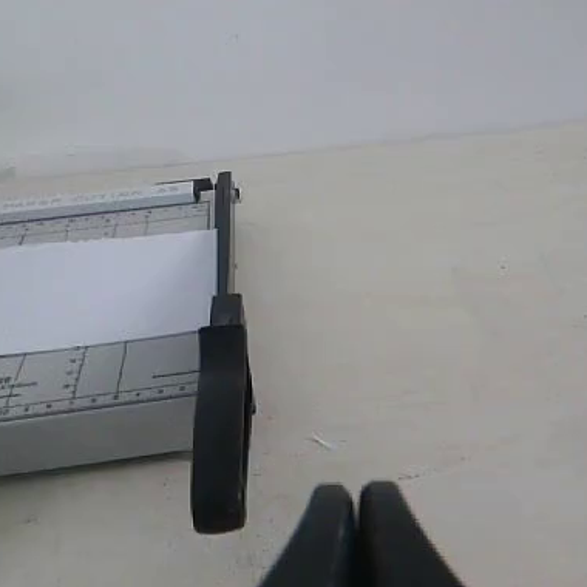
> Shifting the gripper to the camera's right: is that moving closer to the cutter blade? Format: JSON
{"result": "no"}
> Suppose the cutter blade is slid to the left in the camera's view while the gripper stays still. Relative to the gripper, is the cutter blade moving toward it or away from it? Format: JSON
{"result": "away from it"}
